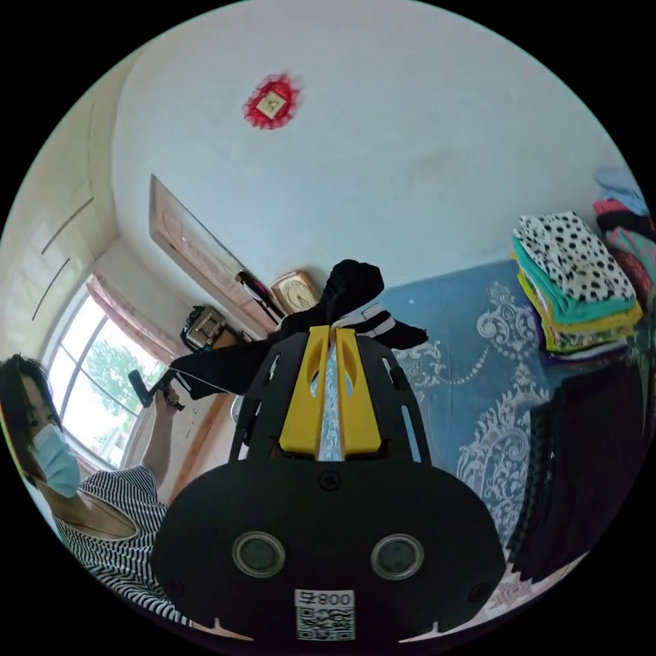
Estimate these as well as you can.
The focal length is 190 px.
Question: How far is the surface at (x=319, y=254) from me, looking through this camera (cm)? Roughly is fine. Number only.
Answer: 90

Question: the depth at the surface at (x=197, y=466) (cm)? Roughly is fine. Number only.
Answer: 259

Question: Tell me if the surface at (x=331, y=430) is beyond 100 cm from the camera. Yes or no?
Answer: No.

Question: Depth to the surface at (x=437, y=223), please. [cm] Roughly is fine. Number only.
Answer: 55

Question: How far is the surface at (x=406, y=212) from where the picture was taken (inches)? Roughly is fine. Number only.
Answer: 22

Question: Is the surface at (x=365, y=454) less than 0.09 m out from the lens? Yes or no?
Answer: Yes.

